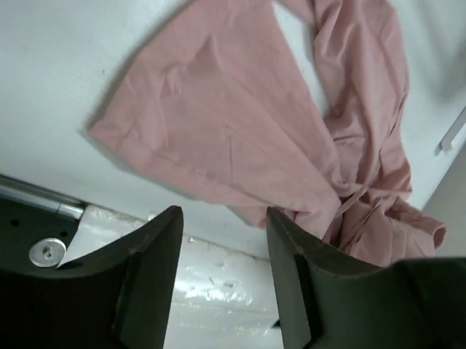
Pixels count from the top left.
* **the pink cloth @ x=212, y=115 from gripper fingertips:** 17.6cm.
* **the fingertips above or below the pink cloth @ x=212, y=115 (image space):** Below.
